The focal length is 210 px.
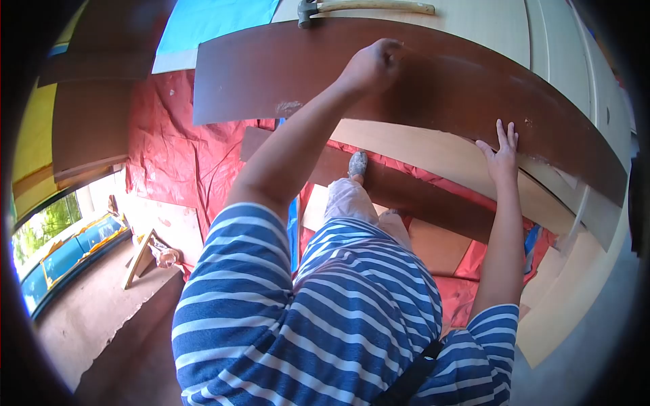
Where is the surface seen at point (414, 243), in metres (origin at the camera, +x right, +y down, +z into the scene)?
(0.599, 0.271, 1.361)

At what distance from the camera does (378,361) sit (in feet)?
0.496

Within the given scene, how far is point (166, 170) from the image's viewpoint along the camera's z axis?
149.5cm

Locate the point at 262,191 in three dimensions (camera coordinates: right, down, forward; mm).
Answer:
(-91, -18, 272)

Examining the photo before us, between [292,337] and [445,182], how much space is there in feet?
4.272

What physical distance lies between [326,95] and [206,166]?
150.0 centimetres

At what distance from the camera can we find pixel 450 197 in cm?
118.1

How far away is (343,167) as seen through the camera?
1.255 m

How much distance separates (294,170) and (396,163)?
3.459ft

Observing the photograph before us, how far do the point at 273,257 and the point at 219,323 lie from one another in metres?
0.098

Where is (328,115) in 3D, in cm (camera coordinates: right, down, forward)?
(-0.2, -13.3, 28.9)

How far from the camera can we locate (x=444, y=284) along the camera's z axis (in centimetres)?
136.8

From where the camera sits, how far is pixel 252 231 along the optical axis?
0.217 metres

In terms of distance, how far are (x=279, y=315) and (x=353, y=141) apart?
116.0cm

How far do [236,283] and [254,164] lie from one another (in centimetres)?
15.9

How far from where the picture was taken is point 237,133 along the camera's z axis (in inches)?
50.65

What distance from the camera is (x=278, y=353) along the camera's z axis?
0.403 ft

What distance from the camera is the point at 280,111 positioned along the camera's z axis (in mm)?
420
